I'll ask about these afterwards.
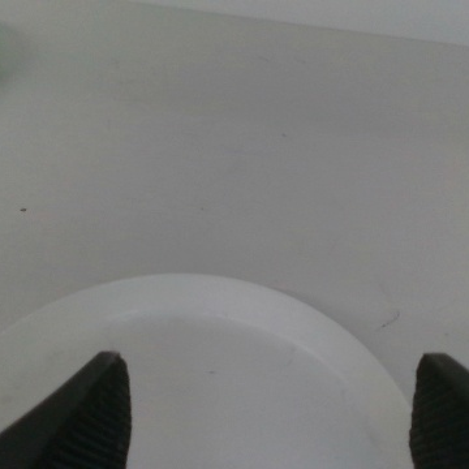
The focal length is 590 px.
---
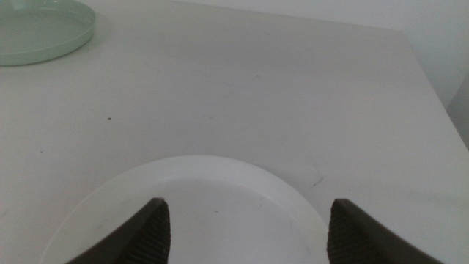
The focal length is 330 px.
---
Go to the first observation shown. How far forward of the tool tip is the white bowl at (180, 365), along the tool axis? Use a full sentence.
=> Ignoring sideways offset, the white bowl at (180, 365) is ahead of the fingertips along the approach axis by 11.7 cm.
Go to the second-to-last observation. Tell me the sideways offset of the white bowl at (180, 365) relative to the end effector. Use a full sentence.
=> The TCP must translate sideways to align with the white bowl at (180, 365), by 3.5 cm left.
